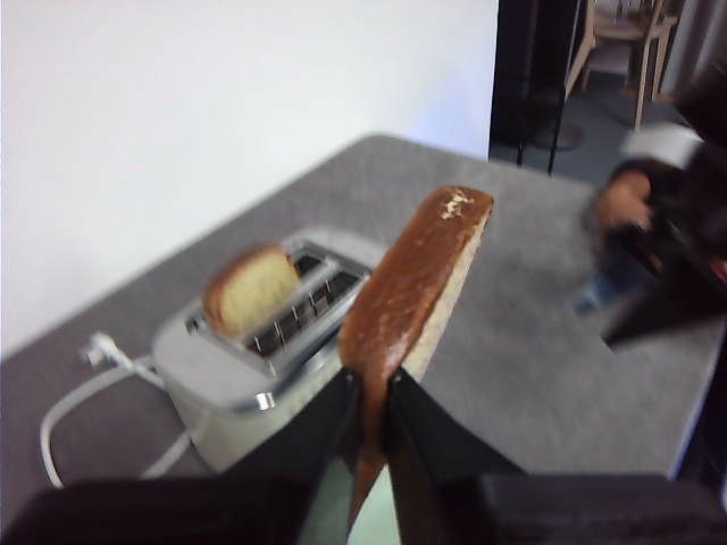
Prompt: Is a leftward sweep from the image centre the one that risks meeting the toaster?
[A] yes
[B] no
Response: A

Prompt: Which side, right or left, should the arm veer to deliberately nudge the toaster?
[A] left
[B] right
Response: A

